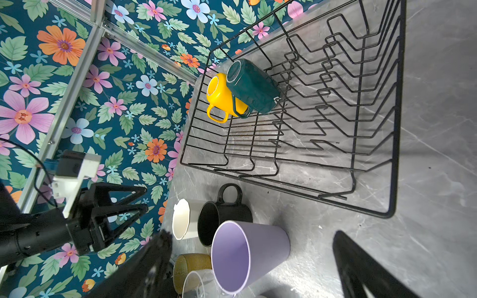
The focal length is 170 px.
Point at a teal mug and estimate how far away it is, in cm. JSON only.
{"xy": [254, 87], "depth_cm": 34.3}
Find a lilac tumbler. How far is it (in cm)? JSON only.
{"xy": [250, 247], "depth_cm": 22.7}
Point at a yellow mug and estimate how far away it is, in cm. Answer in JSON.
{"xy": [219, 93], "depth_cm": 40.9}
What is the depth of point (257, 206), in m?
0.390
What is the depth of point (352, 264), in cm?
7.4
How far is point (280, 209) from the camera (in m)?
0.349
